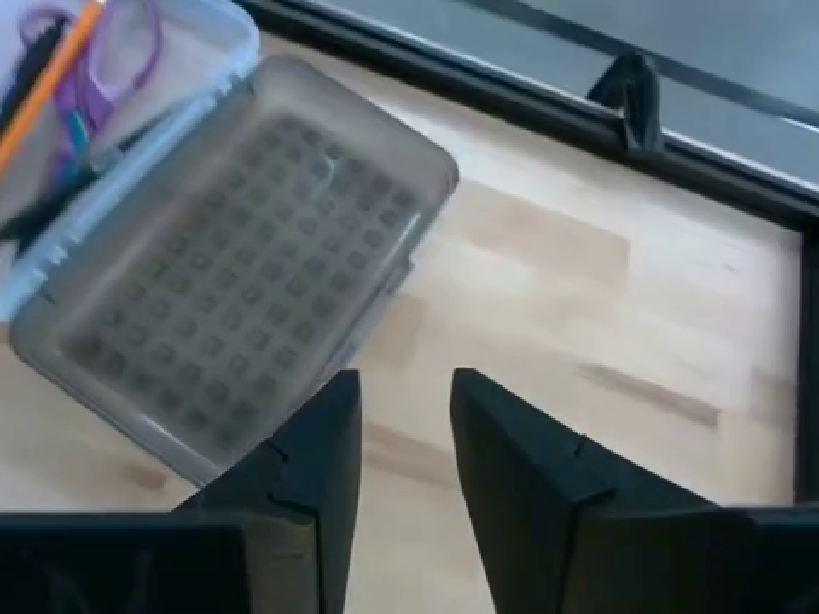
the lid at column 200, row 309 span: 23.6 cm.
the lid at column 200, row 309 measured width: 13.9 cm.
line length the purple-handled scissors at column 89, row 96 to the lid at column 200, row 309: 14.4 cm.
